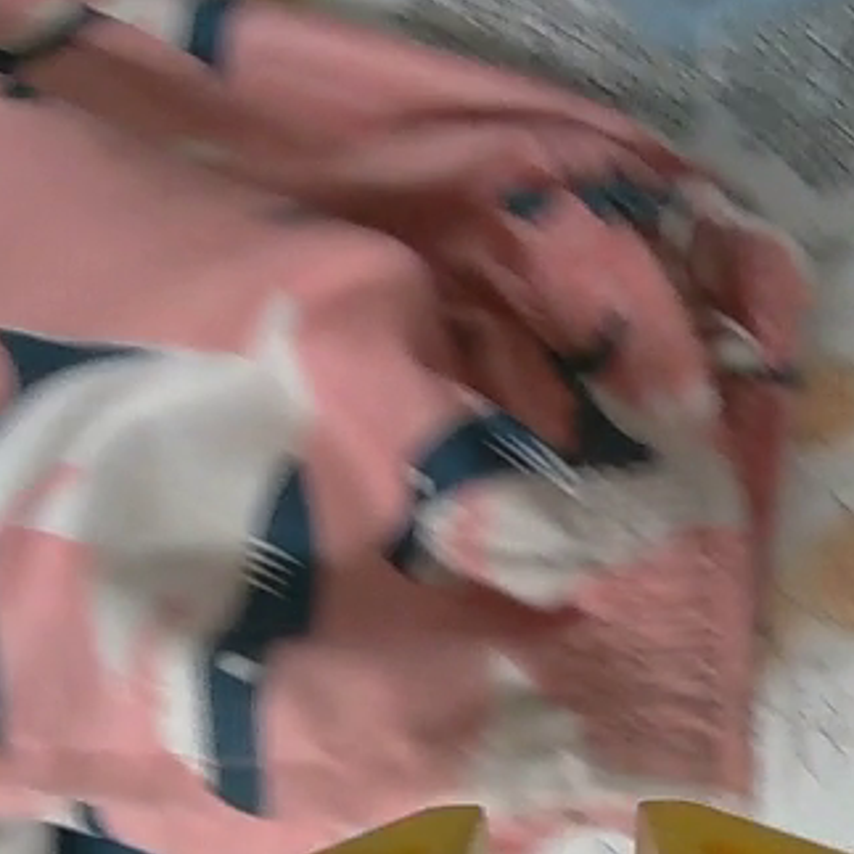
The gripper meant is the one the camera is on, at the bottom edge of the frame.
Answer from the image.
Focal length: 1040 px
The side offset from the fingertips to the crumpled hem @ <678, 485> works out to 0.02 m to the right.
Along the tool axis, the crumpled hem @ <678, 485> sits beyond the tool tip by 0.10 m.
